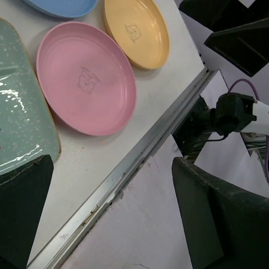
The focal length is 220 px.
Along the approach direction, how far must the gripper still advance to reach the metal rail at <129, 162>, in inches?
Still 6.1 in.
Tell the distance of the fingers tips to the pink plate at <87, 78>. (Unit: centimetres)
About 28.0 cm straight-line.
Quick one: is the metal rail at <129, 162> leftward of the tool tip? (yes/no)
no
